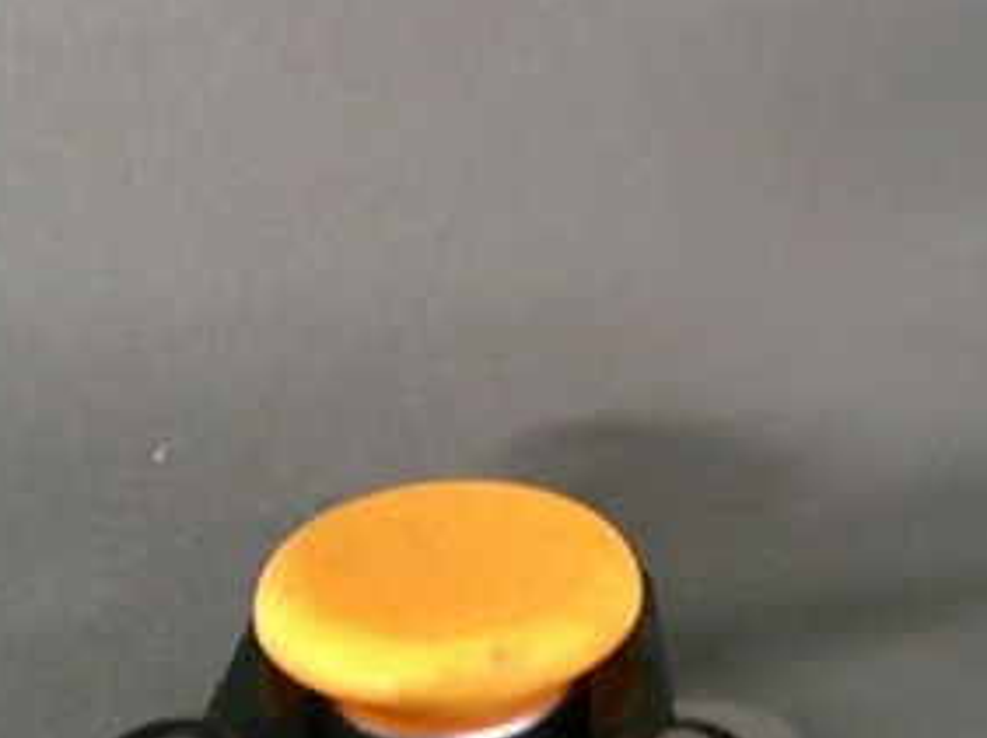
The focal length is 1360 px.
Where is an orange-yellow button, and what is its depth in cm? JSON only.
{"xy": [435, 606], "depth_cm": 12.9}
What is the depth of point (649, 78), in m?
0.17
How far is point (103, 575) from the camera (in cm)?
19.2
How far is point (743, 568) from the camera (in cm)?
18.5
